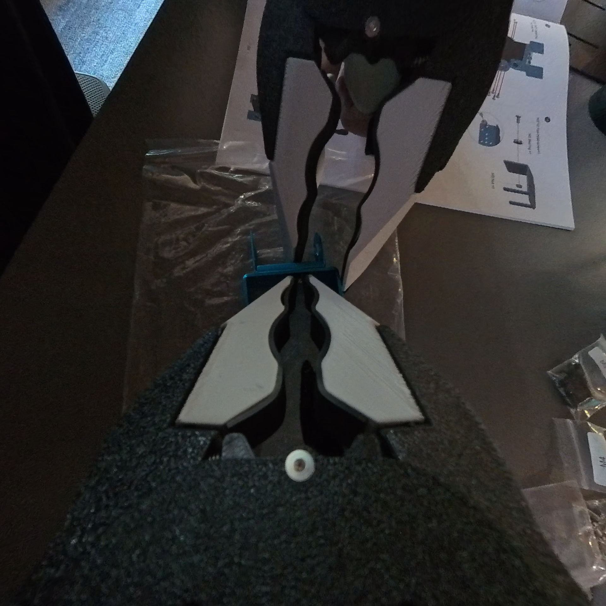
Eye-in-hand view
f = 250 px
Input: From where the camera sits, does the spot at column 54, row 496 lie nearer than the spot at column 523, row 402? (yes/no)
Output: Yes.
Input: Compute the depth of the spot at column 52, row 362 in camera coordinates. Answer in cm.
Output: 14.7 cm.
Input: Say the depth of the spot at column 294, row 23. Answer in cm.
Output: 10.4 cm.
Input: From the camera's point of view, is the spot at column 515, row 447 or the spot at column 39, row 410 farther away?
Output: The spot at column 515, row 447.
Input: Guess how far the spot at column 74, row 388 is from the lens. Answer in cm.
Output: 14.6 cm.
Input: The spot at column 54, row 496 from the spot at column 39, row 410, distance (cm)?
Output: 4.6 cm.
